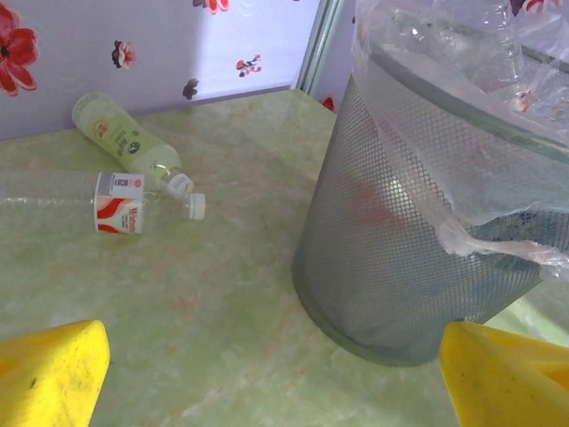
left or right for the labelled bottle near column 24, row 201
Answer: It's left for the labelled bottle near column 24, row 201.
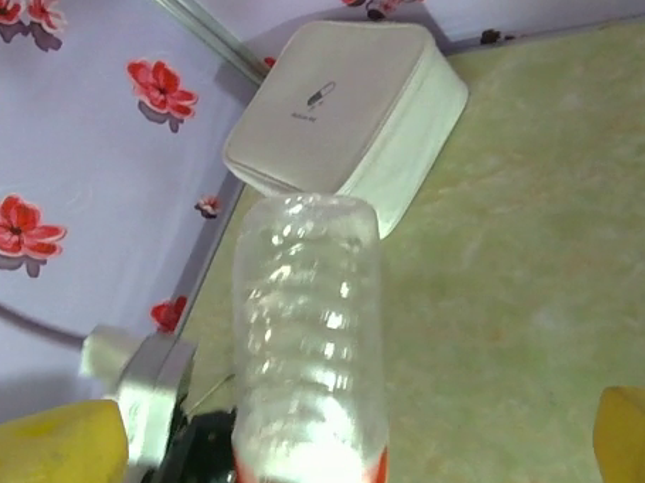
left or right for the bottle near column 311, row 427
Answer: It's left for the bottle near column 311, row 427.
